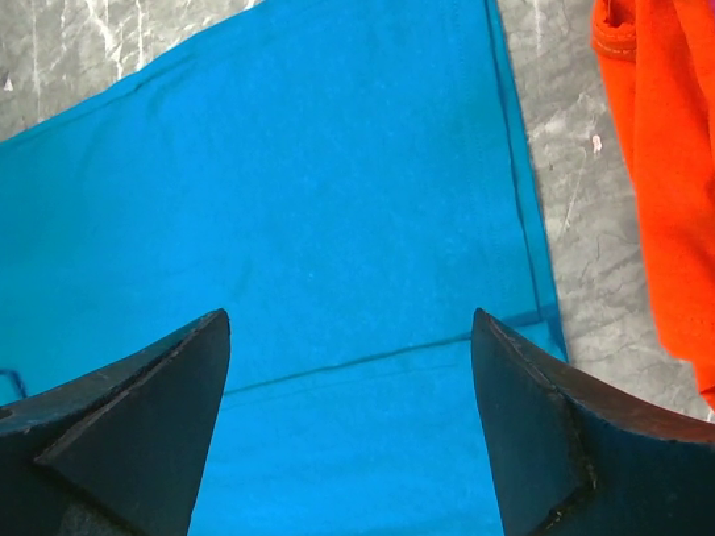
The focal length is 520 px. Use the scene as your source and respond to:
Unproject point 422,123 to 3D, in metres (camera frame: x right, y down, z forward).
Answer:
(0.031, -0.071, 0.250)

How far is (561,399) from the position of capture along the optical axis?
84 millimetres

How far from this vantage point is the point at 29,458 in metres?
0.063

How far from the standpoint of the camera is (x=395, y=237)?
0.269 m

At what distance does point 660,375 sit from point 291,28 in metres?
0.247

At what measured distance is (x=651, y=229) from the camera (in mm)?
214

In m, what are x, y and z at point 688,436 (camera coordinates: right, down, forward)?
(0.041, 0.021, 0.063)

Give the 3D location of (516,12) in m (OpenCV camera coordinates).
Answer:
(0.071, -0.113, 0.225)

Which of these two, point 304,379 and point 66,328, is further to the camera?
point 66,328

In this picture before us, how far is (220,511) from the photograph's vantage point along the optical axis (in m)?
0.360

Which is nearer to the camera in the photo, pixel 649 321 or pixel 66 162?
pixel 649 321

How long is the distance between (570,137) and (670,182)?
46 millimetres

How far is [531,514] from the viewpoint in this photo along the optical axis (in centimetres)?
9.3

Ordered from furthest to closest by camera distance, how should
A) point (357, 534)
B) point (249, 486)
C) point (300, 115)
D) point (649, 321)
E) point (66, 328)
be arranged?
point (66, 328) → point (249, 486) → point (357, 534) → point (300, 115) → point (649, 321)

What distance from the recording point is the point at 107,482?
82 millimetres

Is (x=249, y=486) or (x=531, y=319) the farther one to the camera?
(x=249, y=486)

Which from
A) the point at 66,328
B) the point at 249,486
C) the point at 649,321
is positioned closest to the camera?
the point at 649,321

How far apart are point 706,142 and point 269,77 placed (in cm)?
20.4

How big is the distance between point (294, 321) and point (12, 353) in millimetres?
252

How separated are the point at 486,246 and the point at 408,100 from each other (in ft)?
0.265

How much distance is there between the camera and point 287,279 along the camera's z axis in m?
0.298

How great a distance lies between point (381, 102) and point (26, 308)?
307mm

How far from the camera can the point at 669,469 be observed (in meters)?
0.050
